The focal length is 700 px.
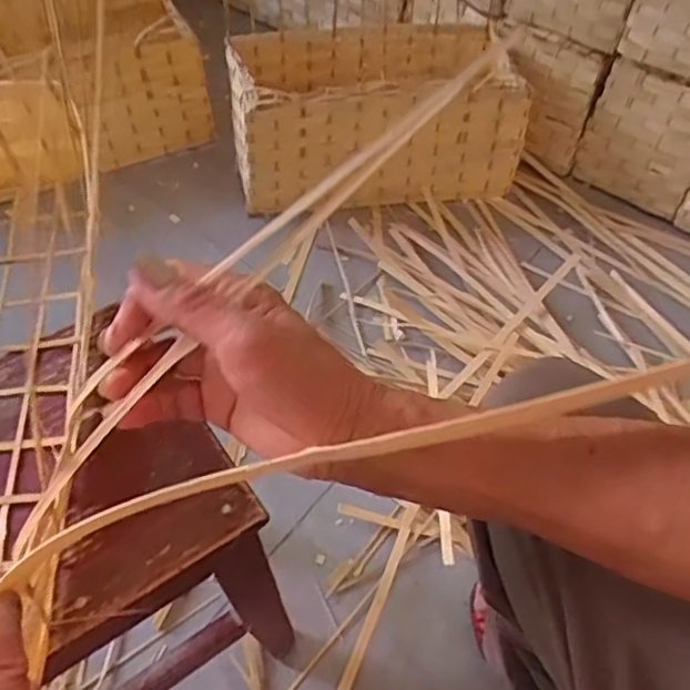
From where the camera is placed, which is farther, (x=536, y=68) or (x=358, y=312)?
(x=536, y=68)

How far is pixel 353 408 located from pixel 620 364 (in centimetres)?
74.5

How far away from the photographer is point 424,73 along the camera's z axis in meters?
1.21

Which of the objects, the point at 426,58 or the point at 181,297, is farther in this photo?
the point at 426,58

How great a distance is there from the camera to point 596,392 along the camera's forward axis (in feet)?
0.94

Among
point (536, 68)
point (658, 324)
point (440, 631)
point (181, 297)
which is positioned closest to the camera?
point (181, 297)

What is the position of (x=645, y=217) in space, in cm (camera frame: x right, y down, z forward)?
(47.6, -20.1, 110.5)

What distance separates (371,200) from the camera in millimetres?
1114

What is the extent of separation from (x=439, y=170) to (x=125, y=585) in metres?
0.85

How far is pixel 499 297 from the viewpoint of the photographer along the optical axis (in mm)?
1016

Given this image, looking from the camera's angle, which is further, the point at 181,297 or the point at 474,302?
the point at 474,302

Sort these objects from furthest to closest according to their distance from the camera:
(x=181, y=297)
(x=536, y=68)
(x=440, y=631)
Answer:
(x=536, y=68), (x=440, y=631), (x=181, y=297)

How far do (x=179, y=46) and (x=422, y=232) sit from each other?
492 millimetres

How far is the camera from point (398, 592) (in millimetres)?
775

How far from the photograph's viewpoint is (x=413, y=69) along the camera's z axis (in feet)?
3.94

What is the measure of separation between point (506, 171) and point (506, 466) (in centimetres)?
89.9

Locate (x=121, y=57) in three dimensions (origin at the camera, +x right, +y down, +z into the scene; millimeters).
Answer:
(-364, -468, 1134)

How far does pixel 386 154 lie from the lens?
1.07m

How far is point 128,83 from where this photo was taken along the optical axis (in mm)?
1155

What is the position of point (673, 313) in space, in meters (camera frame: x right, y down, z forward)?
(0.472, -0.045, 1.000)

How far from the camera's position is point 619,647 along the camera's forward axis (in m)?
0.34

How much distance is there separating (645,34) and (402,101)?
35.4 centimetres

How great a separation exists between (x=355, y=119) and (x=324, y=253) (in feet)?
0.68
